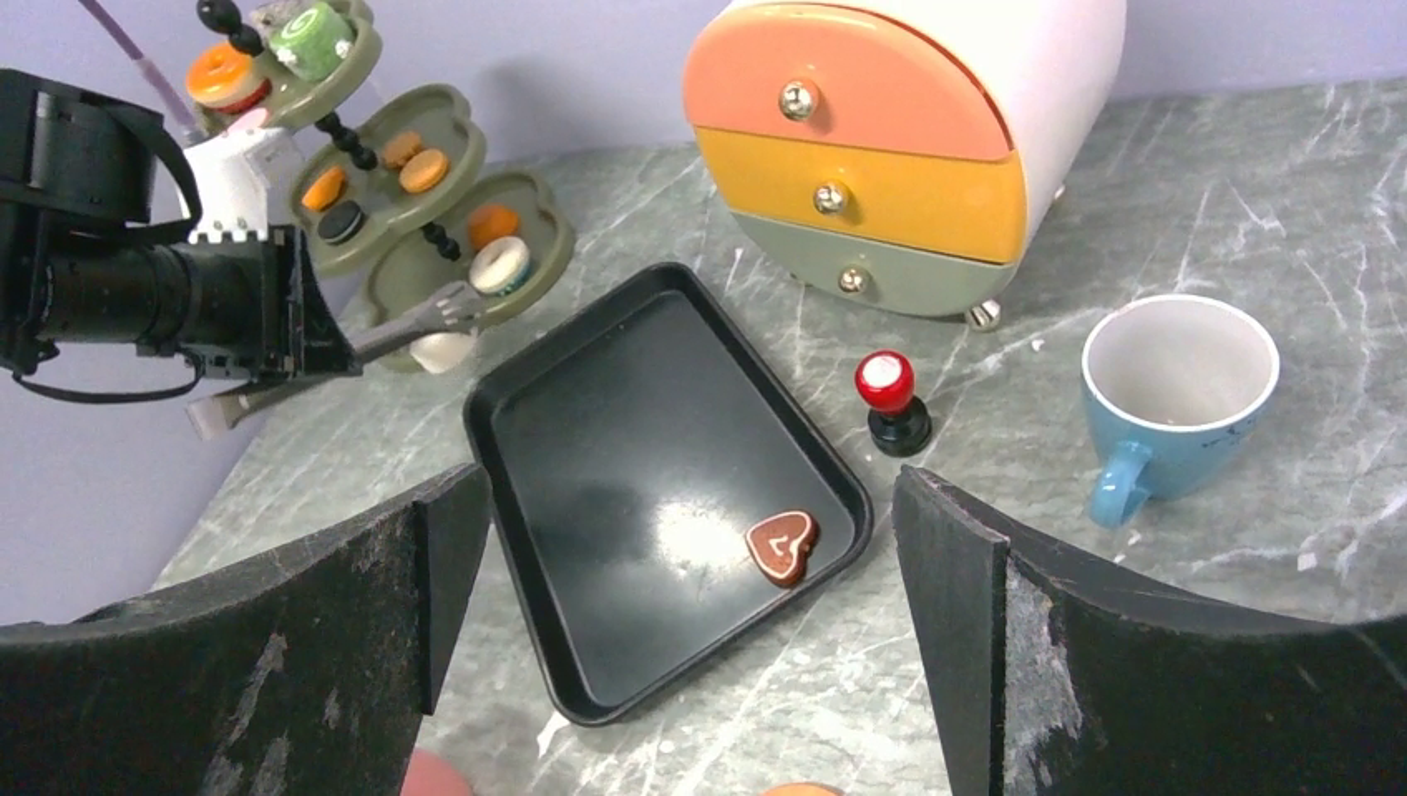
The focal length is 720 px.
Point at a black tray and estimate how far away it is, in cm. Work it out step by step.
Location: (647, 443)
Opposite edges: (513, 571), (786, 391)
Size in pixels = √((786 − 513)² + (571 − 391)²) = 327 px
True size ≈ 24.1 cm
Depth = focal length × true size / size in pixels = 720 × 24.1 / 327 = 53.1 cm
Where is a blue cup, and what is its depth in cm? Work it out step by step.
Location: (1180, 360)
Opposite edges: (1177, 294), (1187, 493)
Size in pixels = √((1187 − 1177)² + (493 − 294)²) = 199 px
True size ≈ 10.5 cm
Depth = focal length × true size / size in pixels = 720 × 10.5 / 199 = 38.0 cm
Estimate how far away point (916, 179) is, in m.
0.410
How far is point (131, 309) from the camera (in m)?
0.373
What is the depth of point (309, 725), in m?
0.084
